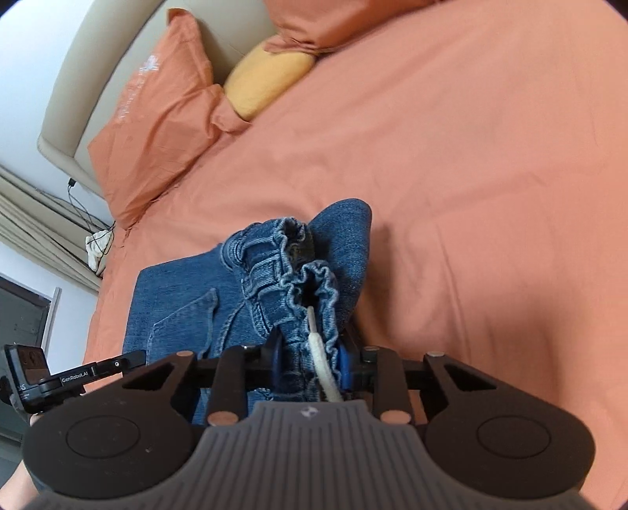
Query: Is point (353, 37) farther from the camera than point (232, 61), or is it the other way around? Answer in JSON.
Result: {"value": "point (232, 61)"}
